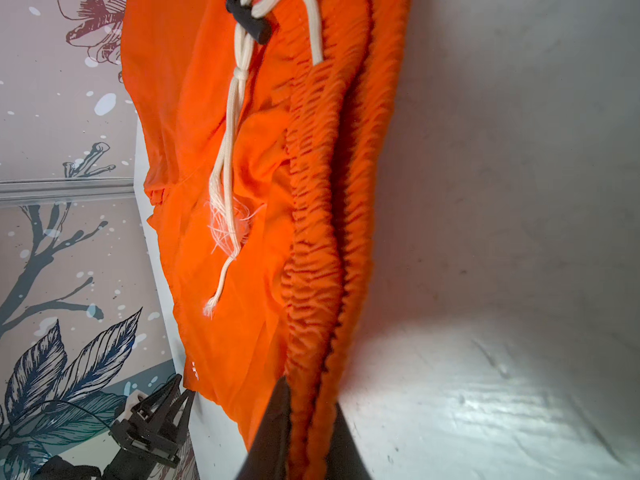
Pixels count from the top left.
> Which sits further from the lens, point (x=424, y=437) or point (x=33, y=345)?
Point (x=33, y=345).
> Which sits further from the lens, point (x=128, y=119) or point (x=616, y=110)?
Point (x=128, y=119).
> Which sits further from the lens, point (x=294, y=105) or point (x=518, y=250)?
Point (x=294, y=105).
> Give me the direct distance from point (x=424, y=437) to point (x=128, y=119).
Around 0.704 m.
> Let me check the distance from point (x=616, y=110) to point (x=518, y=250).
Around 0.037 m.
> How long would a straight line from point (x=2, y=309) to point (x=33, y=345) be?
Around 0.095 m.
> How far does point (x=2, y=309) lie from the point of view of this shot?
Around 0.530 m.
